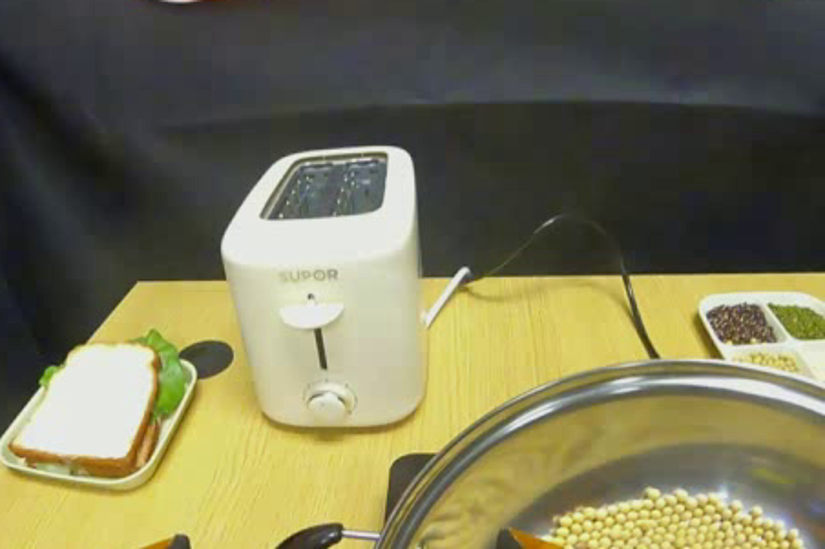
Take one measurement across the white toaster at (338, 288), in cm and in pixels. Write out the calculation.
Physical size: about 11.7 cm
Endpoints: (232, 295), (420, 284)
Apparent size = sqrt((420 - 232)^2 + (295 - 284)^2) = 188 px
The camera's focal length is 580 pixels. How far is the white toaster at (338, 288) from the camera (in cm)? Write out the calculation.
Depth = focal length * physical size / apparent size = 580 * 11.7 / 188 = 36.1 cm
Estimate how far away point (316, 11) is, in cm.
52.4
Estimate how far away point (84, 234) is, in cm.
66.1
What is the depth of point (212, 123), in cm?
58.5
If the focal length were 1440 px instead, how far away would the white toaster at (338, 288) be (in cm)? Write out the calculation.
Depth = focal length * physical size / apparent size = 1440 * 11.7 / 188 = 89.6 cm
